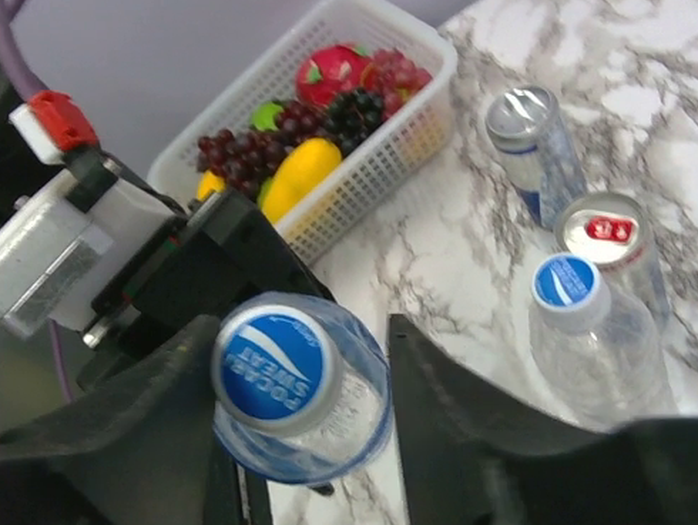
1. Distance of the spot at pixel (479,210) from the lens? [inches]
21.5 in
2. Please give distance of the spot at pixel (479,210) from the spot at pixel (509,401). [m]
0.474 m
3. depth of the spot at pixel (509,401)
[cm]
8.9 cm
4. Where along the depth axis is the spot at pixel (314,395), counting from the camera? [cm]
13.1 cm
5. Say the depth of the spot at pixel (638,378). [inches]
11.0 in
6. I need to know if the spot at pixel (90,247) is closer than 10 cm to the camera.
nope
